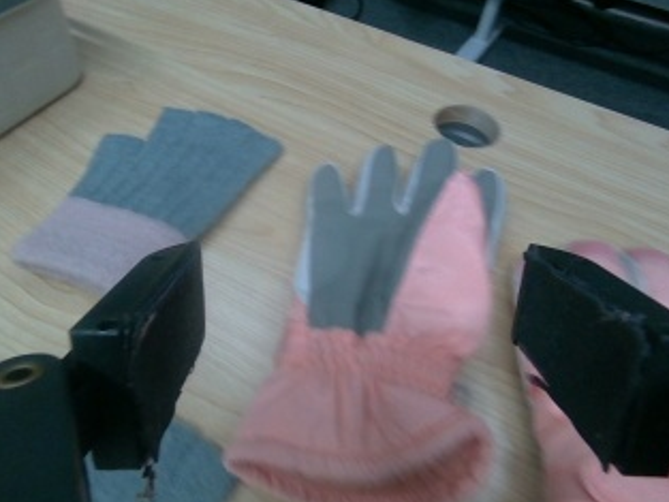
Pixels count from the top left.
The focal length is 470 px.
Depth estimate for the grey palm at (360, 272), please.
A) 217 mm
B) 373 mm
A
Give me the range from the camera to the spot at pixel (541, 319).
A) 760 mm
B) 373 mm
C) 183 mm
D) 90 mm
D
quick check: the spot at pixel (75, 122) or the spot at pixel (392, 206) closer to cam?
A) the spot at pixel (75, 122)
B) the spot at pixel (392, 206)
B
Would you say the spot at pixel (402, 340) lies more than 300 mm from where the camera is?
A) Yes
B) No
B
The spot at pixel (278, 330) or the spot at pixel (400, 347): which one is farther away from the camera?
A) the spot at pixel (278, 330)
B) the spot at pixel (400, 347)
A
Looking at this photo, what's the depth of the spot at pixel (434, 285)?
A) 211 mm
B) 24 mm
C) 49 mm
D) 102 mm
A
